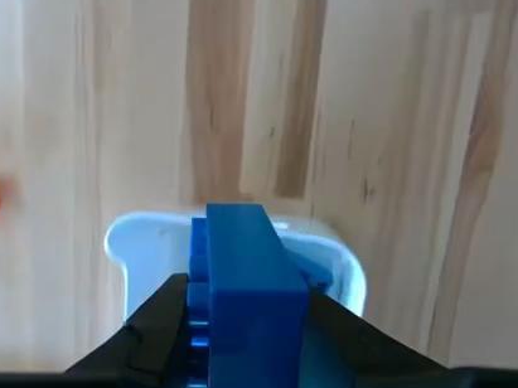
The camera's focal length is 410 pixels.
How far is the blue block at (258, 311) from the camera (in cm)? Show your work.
True span ≈ 1.9 cm
Opposite edges: (208, 311), (305, 311)
Span in the image = 305 - 208 = 97 px
Depth = focal length · true span / span in the image = 410 · 1.9 / 97 = 8.0 cm
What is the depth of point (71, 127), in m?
0.308
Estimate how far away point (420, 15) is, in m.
0.223
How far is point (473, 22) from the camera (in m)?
0.216
